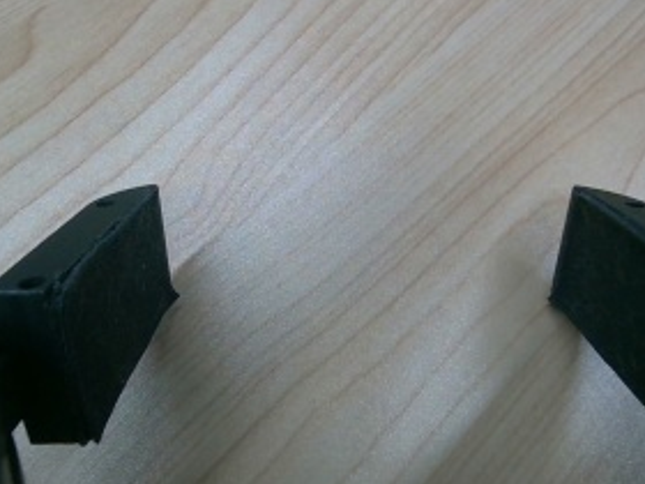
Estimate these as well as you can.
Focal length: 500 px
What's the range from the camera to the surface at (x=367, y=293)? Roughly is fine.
Around 11 cm.
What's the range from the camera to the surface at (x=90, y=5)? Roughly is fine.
Around 14 cm.
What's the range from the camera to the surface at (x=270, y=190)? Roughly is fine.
Around 11 cm.
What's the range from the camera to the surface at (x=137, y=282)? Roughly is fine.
Around 8 cm.
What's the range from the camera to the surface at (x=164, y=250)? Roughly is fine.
Around 9 cm.
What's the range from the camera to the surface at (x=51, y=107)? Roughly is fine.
Around 12 cm.
